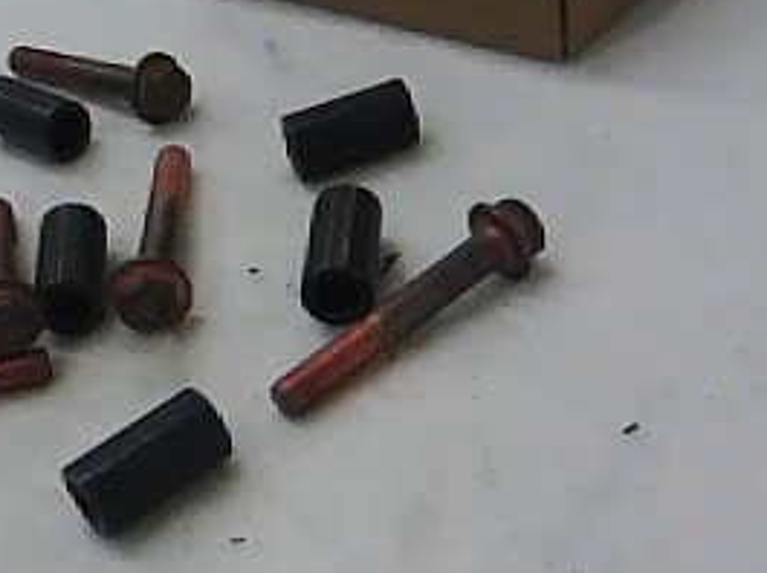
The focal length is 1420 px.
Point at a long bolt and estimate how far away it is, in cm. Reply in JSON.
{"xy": [507, 232], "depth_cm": 33.2}
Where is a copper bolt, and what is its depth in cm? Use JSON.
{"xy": [154, 290], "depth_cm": 34.3}
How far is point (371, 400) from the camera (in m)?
0.320
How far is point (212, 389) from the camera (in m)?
0.335
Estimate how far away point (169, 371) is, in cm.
34.2
